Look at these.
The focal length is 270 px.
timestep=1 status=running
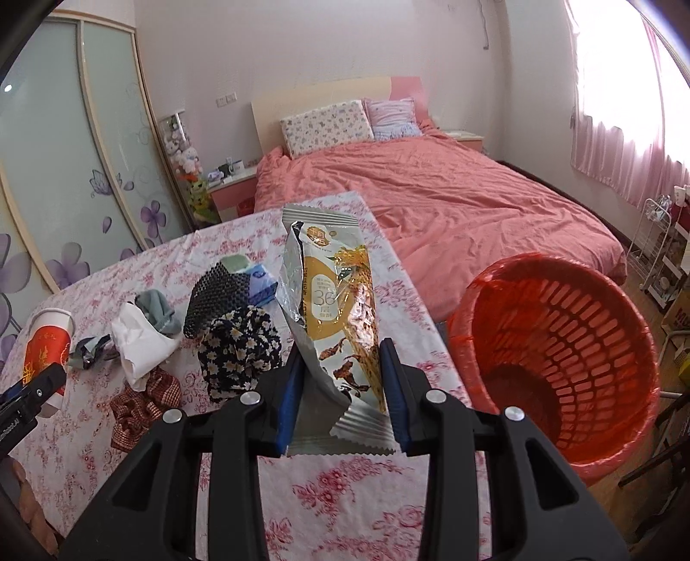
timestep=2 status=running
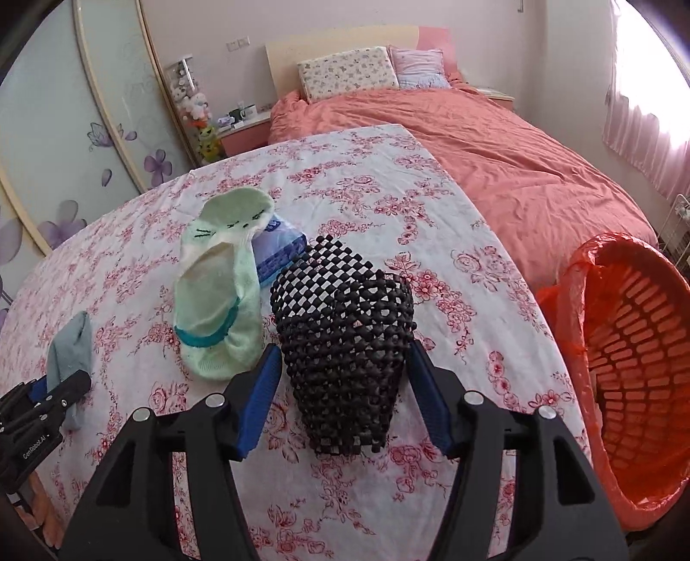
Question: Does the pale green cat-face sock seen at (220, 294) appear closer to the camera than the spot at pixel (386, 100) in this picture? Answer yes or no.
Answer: Yes

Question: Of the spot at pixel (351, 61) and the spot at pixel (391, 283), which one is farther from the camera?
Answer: spot at pixel (351, 61)

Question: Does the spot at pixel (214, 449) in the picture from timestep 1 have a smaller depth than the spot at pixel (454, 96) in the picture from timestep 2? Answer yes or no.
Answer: Yes

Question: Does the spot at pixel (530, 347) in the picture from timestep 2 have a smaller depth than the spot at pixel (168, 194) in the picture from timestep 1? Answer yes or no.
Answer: Yes

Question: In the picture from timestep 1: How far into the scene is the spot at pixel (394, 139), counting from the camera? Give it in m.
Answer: 1.794

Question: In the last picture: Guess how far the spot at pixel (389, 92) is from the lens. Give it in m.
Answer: 1.441

